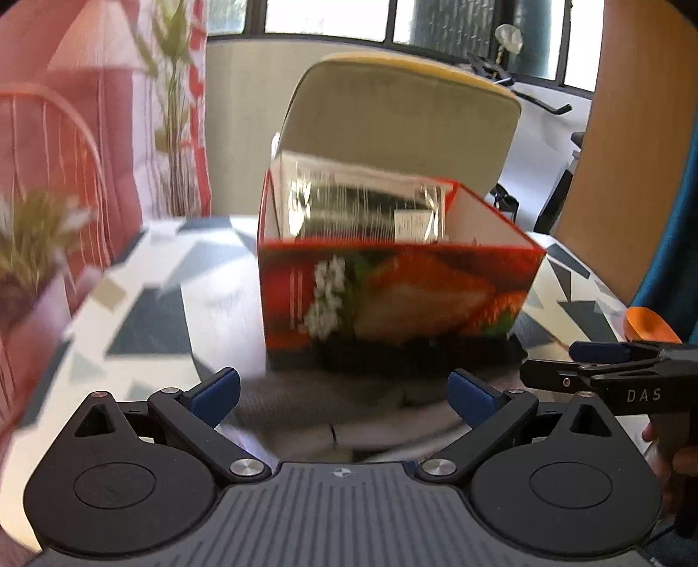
range to the strawberry box located at (392, 297) (centimeters): 31
Euclidean distance the surface at (276, 78) to the strawberry box located at (392, 297) (centimeters): 154
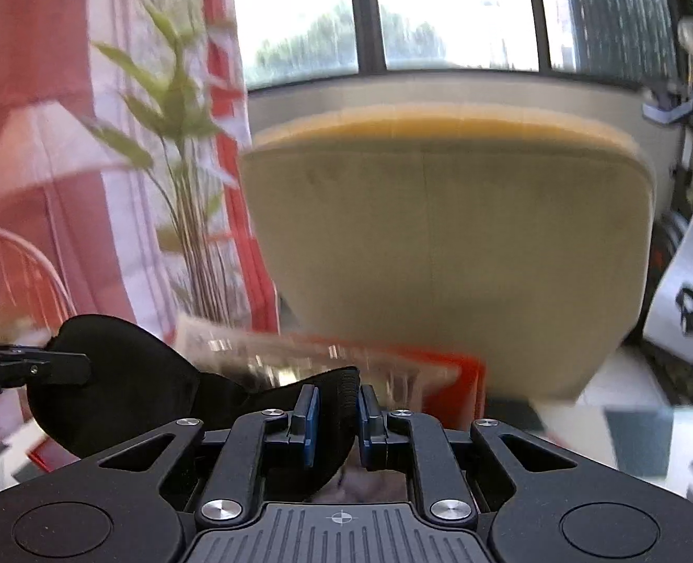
range to the plant located at (173, 148) (centimeters): 65
Euclidean distance the red box located at (465, 375) to the surface at (615, 24) (centimeters): 184
